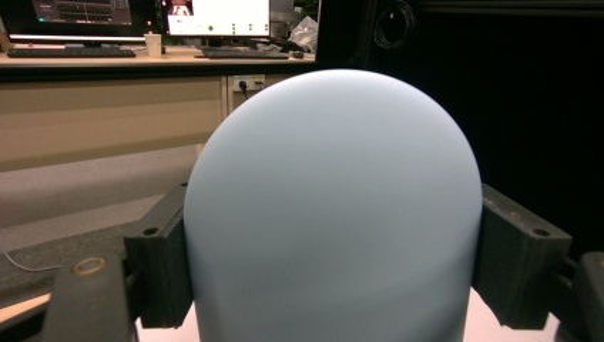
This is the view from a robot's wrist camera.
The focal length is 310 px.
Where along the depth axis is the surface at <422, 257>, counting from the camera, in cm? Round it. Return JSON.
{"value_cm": 7}
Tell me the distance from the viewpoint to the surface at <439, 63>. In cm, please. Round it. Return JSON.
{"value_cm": 115}
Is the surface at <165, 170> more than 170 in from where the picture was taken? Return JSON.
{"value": false}
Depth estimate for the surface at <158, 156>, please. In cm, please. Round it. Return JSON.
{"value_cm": 227}
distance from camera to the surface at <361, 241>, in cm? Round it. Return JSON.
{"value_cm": 7}
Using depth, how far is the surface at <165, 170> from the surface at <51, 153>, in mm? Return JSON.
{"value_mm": 800}
